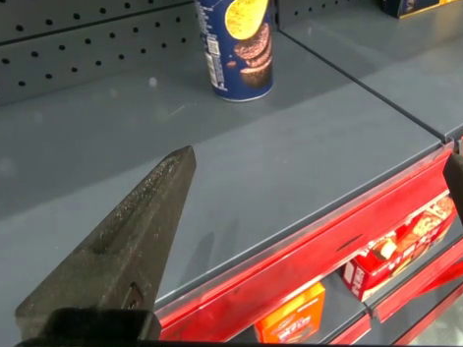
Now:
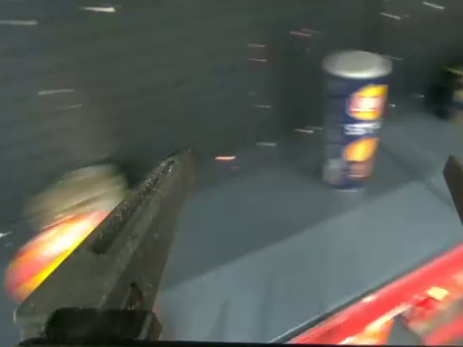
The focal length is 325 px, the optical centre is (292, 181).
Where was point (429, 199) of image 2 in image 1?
[365, 103]
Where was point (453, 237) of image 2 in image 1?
[401, 153]
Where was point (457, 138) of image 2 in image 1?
[410, 34]
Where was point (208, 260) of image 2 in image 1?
out of view
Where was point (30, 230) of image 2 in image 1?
out of view
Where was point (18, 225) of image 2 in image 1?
out of view
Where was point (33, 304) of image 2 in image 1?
on the gripper
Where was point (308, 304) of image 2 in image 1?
hidden
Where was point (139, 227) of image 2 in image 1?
on the gripper
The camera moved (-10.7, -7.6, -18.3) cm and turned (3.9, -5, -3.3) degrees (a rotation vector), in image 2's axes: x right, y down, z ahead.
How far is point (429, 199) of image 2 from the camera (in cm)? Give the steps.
Same point in image 1: (365, 103)
Lens distortion: small
Without the rotation = (365, 103) rotated by (-3.9, 5, 3.3) degrees = (398, 130)
Shift in y = 130 - 199 = -69 px
Pixels from centre = 130 - 181 = -51 px
Depth = (focal length * move down - pixels from centre * move ahead) / shift = (325 * (-7.6) - (-51) * (-18.3)) / (-69) = (-2470 - 933.3) / (-69) = -3403.3 / (-69) = 49.3 cm
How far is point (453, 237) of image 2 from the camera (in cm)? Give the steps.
Same point in image 1: (401, 153)
Lens distortion: small
Without the rotation = (401, 153) rotated by (-3.9, 5, 3.3) degrees = (434, 182)
Shift in y = 182 - 237 = -55 px
Pixels from centre = 182 - 181 = 1 px
Depth = (focal length * move down - pixels from centre * move ahead) / shift = (325 * (-7.6) - 1 * (-18.3)) / (-55) = (-2470 - (-18.3)) / (-55) = -2451.7 / (-55) = 44.6 cm
